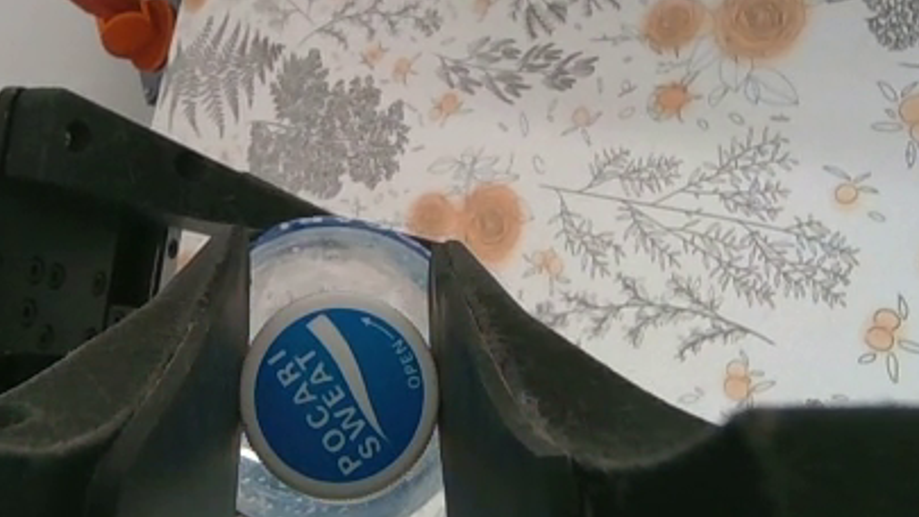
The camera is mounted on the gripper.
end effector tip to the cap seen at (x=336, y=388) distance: 0.029 m
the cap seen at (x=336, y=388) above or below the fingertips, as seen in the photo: below
